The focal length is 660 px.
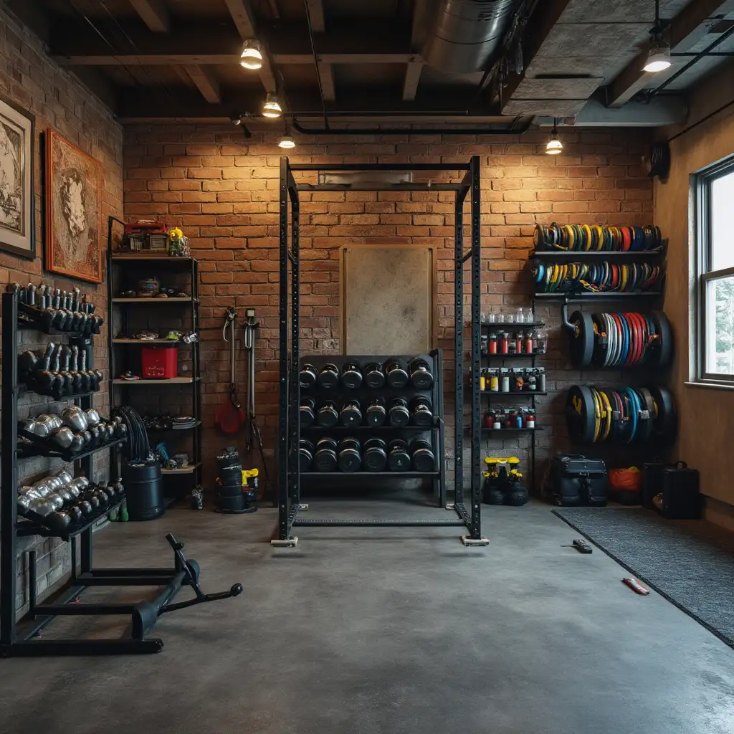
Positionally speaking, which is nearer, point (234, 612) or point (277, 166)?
point (234, 612)

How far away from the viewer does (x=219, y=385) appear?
253 inches

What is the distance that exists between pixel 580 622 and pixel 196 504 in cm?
363

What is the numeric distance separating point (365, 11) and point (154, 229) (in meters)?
2.62

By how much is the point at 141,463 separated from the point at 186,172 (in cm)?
281

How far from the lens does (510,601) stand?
3.65 m

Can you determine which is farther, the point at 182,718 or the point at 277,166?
the point at 277,166

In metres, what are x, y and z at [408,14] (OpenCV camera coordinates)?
(0.30, -2.48, 4.67)

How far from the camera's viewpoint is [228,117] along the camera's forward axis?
238 inches

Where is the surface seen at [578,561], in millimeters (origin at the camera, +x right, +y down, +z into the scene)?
(1394, 1281, 4367)

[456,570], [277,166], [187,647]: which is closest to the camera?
[187,647]

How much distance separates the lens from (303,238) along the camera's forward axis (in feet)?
21.1

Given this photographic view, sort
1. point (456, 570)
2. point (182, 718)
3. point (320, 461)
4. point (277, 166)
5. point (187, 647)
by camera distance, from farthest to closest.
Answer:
1. point (277, 166)
2. point (320, 461)
3. point (456, 570)
4. point (187, 647)
5. point (182, 718)

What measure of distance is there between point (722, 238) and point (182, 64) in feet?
14.9

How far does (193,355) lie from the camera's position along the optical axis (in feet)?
20.4

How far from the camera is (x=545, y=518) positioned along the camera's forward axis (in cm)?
553

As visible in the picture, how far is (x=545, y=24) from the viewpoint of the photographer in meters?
3.99

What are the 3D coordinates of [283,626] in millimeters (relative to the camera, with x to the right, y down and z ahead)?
(-418, 1300, 3320)

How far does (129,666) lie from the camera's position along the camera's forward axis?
2906 millimetres

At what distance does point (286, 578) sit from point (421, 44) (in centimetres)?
375

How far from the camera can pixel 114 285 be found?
237 inches

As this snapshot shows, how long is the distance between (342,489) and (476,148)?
3556 mm

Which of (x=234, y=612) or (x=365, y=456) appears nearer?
(x=234, y=612)
